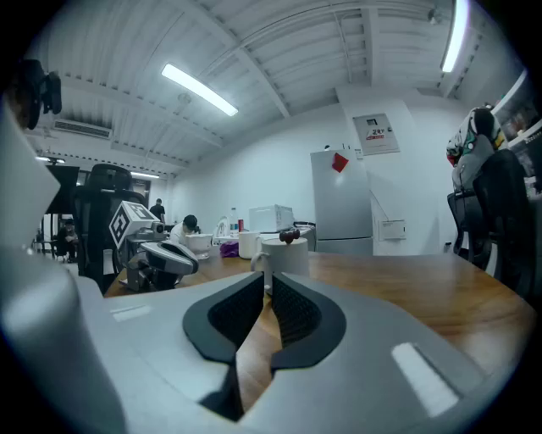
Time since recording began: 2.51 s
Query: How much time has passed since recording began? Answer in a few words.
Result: 2.51 s
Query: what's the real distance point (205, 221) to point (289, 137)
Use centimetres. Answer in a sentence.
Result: That's roughly 239 cm.
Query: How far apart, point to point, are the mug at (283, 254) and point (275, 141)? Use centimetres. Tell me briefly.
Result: Around 211 cm.
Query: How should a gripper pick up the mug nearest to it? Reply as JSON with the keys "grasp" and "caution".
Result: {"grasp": "close gently on the handle or around the body", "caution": "keep it upright in case there is something inside"}
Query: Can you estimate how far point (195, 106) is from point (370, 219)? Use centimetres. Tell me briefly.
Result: Around 293 cm.
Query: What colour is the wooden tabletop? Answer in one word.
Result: Brown
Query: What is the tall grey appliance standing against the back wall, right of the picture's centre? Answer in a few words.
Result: A refrigerator
